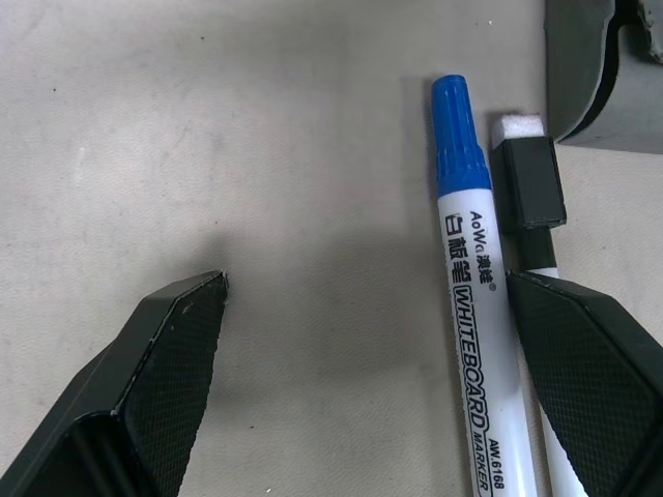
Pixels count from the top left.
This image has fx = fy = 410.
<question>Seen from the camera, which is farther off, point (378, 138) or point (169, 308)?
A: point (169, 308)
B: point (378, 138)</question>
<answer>B: point (378, 138)</answer>
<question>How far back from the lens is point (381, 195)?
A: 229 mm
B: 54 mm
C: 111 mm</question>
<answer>C: 111 mm</answer>
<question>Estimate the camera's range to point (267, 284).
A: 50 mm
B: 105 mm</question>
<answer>B: 105 mm</answer>
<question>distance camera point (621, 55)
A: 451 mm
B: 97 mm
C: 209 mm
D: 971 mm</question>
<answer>B: 97 mm</answer>
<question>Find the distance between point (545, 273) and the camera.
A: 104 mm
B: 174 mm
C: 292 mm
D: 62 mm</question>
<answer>A: 104 mm</answer>
